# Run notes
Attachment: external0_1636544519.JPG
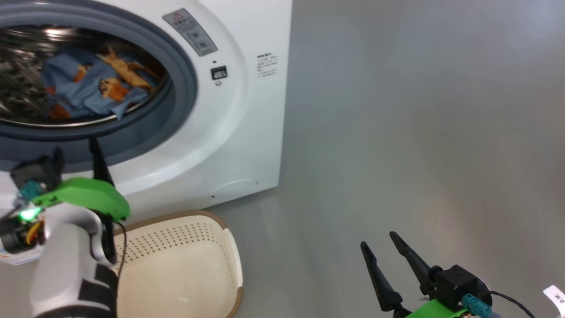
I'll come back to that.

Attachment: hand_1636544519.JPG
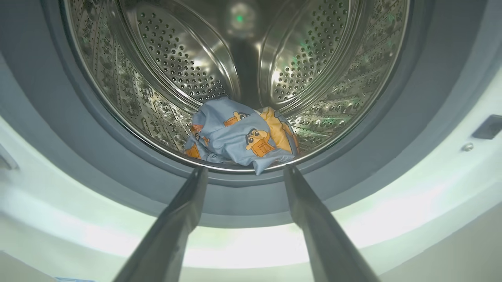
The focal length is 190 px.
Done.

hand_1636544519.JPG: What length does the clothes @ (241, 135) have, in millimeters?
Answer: 168 millimetres
